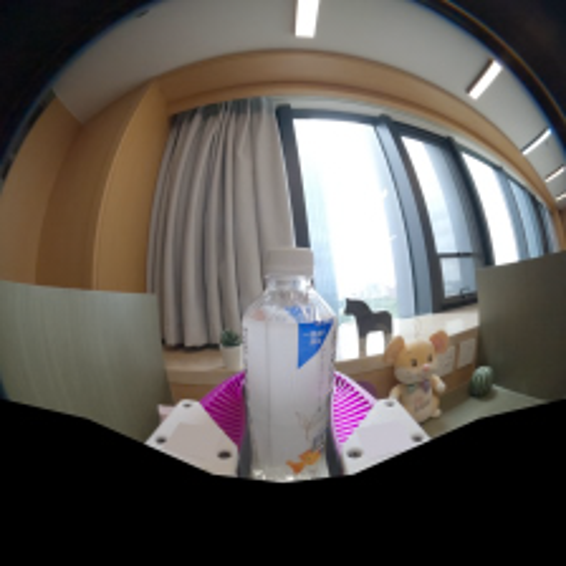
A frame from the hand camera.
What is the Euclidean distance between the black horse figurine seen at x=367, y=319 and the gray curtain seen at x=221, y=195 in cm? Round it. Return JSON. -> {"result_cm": 74}
